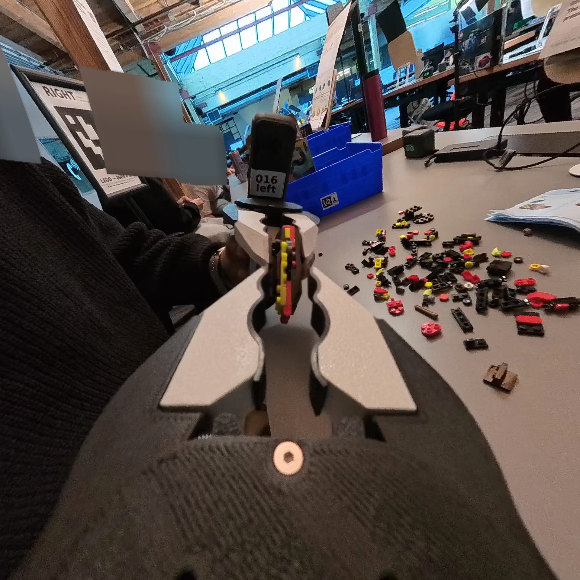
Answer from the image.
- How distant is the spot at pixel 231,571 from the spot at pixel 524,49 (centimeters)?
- 257.0 cm
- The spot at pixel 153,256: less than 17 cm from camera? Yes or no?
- no
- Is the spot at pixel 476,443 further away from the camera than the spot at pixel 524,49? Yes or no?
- no
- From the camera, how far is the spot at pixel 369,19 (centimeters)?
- 484.2 cm
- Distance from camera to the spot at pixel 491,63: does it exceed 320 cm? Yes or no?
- no
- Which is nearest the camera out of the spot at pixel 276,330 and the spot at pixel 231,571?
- the spot at pixel 231,571
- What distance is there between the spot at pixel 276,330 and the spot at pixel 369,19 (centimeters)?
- 724.4 cm
